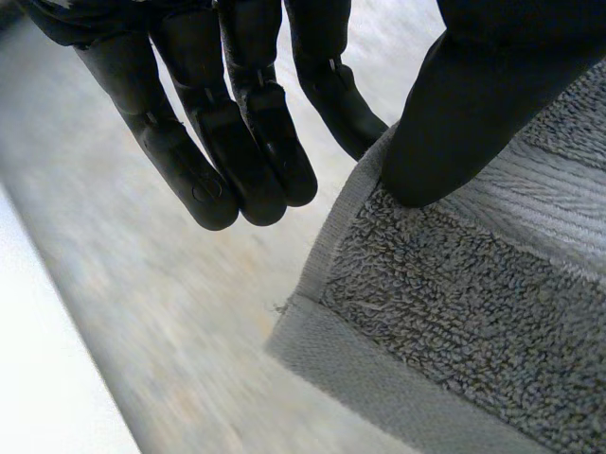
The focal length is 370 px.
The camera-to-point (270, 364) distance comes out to 18.9 inches.
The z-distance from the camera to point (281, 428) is 17.9 inches.
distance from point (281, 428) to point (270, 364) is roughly 3.0 inches
